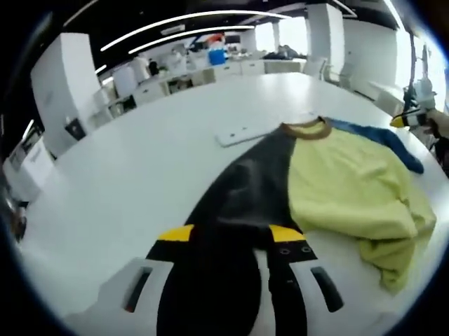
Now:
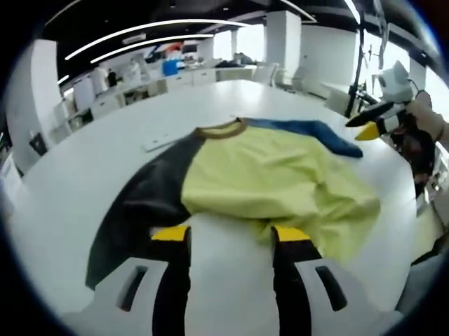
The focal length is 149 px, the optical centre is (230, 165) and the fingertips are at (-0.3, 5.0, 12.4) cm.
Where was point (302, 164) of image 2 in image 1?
[389, 179]
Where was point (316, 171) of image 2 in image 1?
[400, 187]
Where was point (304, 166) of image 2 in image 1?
[390, 180]
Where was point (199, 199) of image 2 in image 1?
[313, 215]
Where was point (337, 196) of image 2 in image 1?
[414, 215]
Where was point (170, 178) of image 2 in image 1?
[267, 185]
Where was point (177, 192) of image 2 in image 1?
[282, 204]
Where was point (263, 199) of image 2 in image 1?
[381, 219]
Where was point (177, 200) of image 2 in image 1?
[286, 216]
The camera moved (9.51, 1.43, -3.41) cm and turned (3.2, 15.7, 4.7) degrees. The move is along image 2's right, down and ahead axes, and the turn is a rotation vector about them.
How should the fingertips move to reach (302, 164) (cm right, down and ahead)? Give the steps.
Match in image 1: (389, 179)
Lens distortion: too large to triangulate
Estimated depth: about 24.6 cm
Right of the camera: about 13.1 cm
Down from the camera: about -0.1 cm
Offset = (right, down, depth) - fingertips = (13.1, -0.1, 24.6) - (-0.3, 5.0, 12.4) = (13.4, -5.1, 12.2) cm
If I closed now, would that point be between the fingertips? no
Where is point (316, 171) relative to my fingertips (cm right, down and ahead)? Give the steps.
Match in image 1: (400, 187)
Lens distortion: too large to triangulate
Estimated depth: about 22.3 cm
Right of the camera: about 14.7 cm
Down from the camera: about 1.0 cm
Offset = (right, down, depth) - fingertips = (14.7, 1.0, 22.3) - (-0.3, 5.0, 12.4) = (15.0, -4.0, 9.9) cm
If I closed now, would that point be between the fingertips? no
